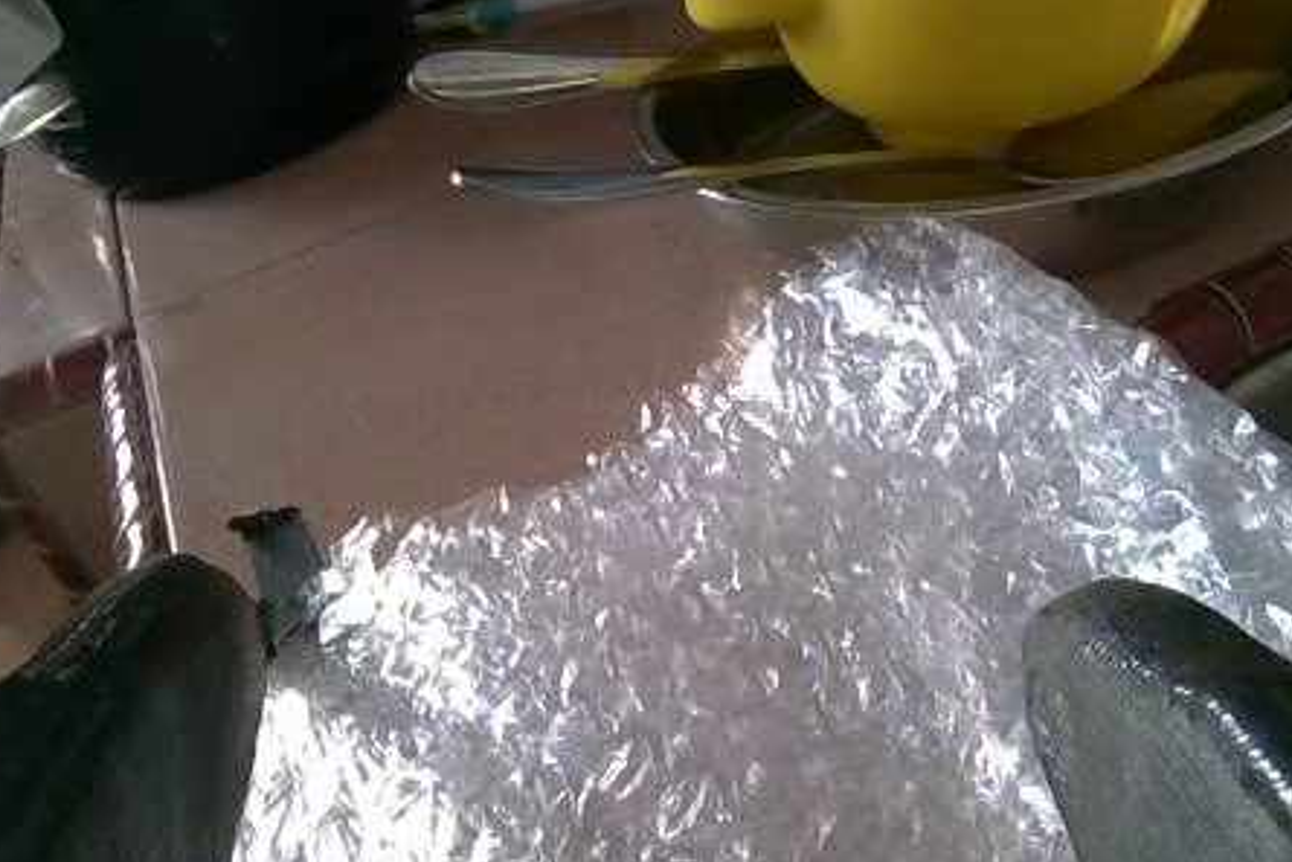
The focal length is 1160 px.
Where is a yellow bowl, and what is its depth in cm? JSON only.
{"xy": [962, 21], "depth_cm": 23.5}
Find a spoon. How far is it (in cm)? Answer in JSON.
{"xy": [1162, 117], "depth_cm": 25.6}
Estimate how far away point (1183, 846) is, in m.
0.08
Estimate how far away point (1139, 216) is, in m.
0.22
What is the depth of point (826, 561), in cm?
16.4
